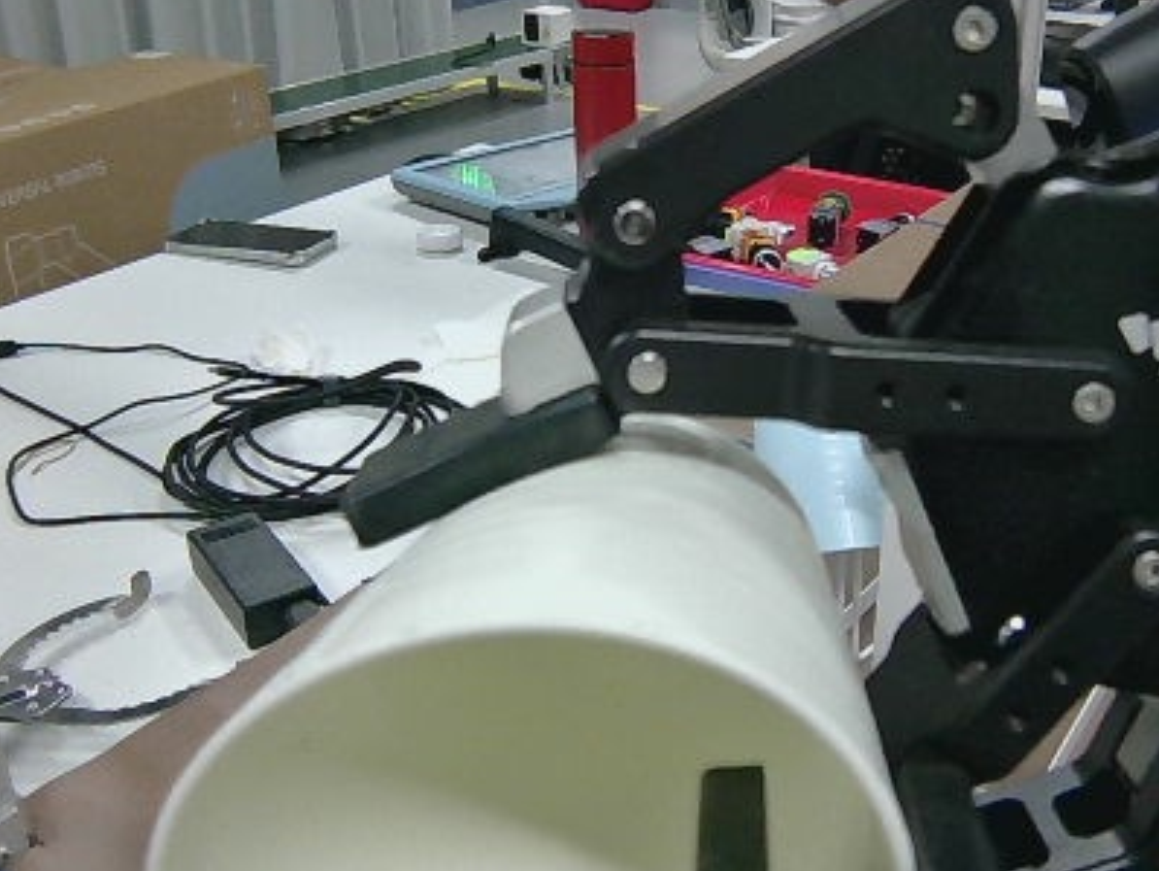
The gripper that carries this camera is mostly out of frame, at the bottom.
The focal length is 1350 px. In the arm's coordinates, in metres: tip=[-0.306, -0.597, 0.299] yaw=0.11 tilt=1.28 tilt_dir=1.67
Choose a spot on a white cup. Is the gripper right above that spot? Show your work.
White cup: pixel (461, 782)
Where the gripper would land: (854, 848)
Error right in the picture ≈ -0.046 m
Error up in the picture ≈ -0.003 m
Picture right, in the arm's axes = (cos(yaw), sin(yaw)) = (cos(0.11), sin(0.11)) = (0.994, 0.110)
Picture up, in the arm's axes = (-sin(yaw), cos(yaw)) = (-0.110, 0.994)
Move = error right × picture right + error up × picture up = -0.046 × (0.994, 0.110) + (-0.003) × (-0.110, 0.994) = (-0.045, -0.008) m
Goal = tip + move = (-0.306, -0.597) + (-0.045, -0.008) = (-0.351, -0.605) m
Distance to move = √((-0.045)² + (-0.008)²) = 0.046 m
Lined up (within 0.02 m)? 0.046 ≥ 0.02, so no
